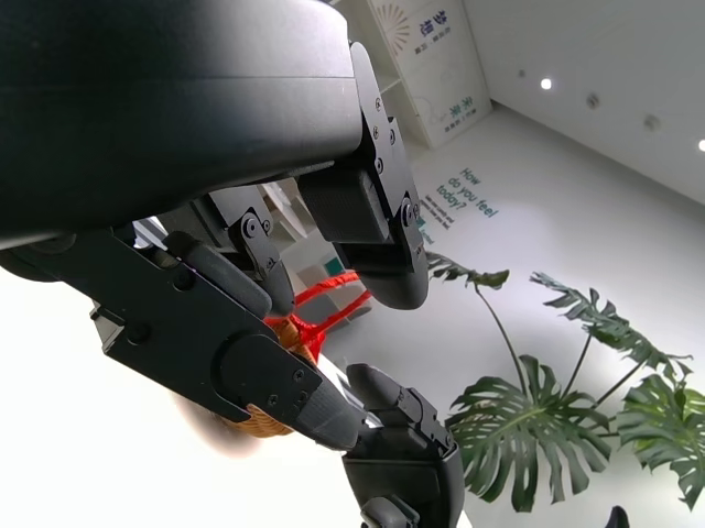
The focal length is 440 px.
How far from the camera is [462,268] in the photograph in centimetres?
222.2

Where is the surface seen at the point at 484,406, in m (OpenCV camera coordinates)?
(0.468, 0.532, 1.622)

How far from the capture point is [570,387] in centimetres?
223.3

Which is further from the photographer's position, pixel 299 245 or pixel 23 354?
pixel 299 245

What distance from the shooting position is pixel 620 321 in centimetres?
202.4

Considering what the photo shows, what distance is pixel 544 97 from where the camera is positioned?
335.9 centimetres

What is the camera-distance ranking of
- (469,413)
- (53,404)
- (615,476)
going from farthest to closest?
(615,476)
(469,413)
(53,404)

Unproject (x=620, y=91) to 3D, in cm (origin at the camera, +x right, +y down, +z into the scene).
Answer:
(161.2, -106.2, 265.8)

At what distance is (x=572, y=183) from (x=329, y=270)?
2.013 m

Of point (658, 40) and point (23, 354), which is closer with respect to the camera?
point (23, 354)

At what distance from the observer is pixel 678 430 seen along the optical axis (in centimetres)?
152.1

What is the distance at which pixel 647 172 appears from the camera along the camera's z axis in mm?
2877

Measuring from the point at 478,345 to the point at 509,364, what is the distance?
0.235 m

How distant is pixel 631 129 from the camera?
9.093 ft

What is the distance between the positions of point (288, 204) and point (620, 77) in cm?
256.2

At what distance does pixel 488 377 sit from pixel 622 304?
52.31 inches

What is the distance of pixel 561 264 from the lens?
9.412 ft

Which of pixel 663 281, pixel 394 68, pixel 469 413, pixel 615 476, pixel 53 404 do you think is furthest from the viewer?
pixel 394 68

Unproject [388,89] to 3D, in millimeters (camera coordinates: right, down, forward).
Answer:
(280, -1645, 4097)

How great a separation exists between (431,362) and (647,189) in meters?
1.842

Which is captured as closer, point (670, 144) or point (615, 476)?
point (615, 476)

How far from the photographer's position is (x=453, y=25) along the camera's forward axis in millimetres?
3658

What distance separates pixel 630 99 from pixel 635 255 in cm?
95.5
